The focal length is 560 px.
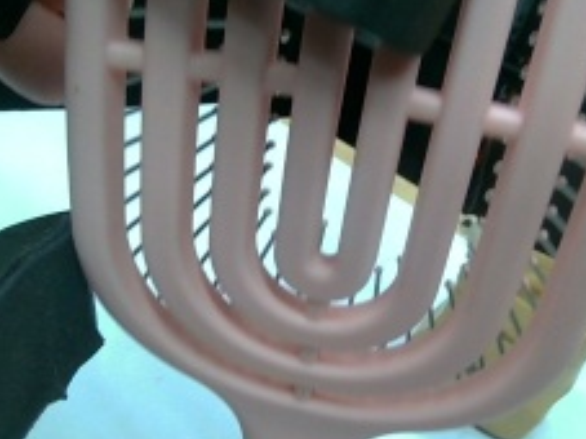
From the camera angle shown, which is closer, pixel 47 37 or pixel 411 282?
pixel 411 282

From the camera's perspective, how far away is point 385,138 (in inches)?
2.77

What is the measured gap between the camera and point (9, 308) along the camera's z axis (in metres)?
0.07

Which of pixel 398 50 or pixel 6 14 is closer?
pixel 398 50

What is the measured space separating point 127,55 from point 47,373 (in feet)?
0.14

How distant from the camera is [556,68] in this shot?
64 mm

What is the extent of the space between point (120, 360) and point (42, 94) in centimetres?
17.5

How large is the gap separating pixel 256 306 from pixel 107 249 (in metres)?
0.02

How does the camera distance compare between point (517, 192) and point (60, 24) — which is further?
point (60, 24)

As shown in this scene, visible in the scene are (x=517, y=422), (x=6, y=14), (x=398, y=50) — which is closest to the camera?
(x=398, y=50)

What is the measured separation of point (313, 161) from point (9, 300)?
4.1 centimetres

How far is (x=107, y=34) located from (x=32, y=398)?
0.05 metres

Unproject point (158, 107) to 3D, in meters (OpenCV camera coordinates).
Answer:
(-0.018, -0.015, 0.075)

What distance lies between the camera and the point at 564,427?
0.30 m

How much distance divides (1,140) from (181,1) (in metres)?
0.39

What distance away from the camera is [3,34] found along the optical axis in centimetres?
10.3

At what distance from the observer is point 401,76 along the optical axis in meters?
0.07

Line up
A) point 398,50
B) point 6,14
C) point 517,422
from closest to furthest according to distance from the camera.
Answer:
point 398,50, point 6,14, point 517,422

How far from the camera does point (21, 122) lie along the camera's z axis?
0.44 metres

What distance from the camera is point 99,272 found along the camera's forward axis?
7.6 centimetres

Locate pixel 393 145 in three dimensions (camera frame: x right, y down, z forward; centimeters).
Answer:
(1.3, -0.9, 7.1)

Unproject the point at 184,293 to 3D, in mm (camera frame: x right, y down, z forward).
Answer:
(-16, 11, 86)

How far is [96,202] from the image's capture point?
0.08 metres
